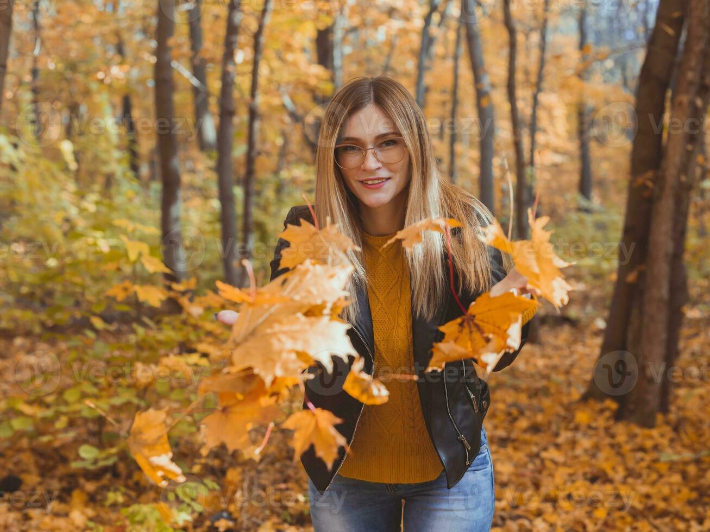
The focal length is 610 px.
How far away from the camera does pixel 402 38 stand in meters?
12.7

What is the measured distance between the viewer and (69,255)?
25.4 feet

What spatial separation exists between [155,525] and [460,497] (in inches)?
68.5

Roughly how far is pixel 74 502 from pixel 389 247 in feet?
9.48

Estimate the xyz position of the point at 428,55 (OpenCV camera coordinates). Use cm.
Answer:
(195, -558, 1607)

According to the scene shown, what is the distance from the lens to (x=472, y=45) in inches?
295

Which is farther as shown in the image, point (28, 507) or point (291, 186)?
point (291, 186)

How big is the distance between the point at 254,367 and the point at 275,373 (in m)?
0.04

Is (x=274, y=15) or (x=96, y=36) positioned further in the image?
(x=96, y=36)

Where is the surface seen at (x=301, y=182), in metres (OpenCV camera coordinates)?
(-0.89, -1.41, 10.21)

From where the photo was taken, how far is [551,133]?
18.1m

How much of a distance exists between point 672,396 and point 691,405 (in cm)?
25

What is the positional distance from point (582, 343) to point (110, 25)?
9.41 m

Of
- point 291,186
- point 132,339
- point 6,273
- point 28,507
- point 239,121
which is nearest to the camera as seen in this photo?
point 28,507

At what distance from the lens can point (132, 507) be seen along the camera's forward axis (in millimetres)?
2802

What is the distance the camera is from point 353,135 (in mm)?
1758

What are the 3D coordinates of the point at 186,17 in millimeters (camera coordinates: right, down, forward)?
(-2879, -4246, 10399)

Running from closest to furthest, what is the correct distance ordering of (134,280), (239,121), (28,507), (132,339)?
(28,507) → (132,339) → (134,280) → (239,121)

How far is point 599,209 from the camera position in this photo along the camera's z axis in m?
16.7

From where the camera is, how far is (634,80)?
1725cm

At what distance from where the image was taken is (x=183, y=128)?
1417 centimetres

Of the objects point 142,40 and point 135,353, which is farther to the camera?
point 142,40

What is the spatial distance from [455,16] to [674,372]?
27.8ft
